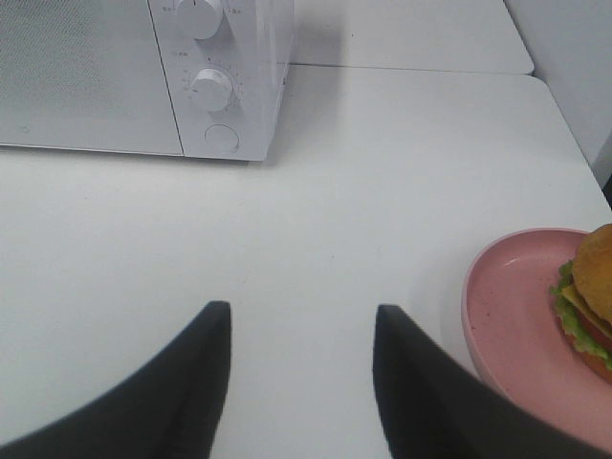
1. Checking: how far is the spot at pixel (493,412) from the spot at pixel (141,440)?
A. 8cm B. 3cm C. 2cm D. 5cm
D
2. Quick check: how far is the spot at pixel (404,240) from the spot at pixel (209,408)?
A. 38cm B. 64cm
A
3. Given the spot at pixel (16,277) and the spot at pixel (209,408), return the one farther from the camera.
A. the spot at pixel (16,277) B. the spot at pixel (209,408)
A
4. What's the camera's distance to the spot at pixel (360,272)?
A. 21cm B. 44cm
B
5. What's the depth of the spot at pixel (74,167) in this frame?
A. 55cm B. 332cm C. 101cm D. 183cm
A
6. What's the depth to the spot at pixel (493,412)?
A. 13cm B. 25cm C. 7cm
C
7. From where this photo was taken, how far away is the spot at pixel (141,440)?
A. 22cm B. 12cm C. 7cm D. 4cm
C
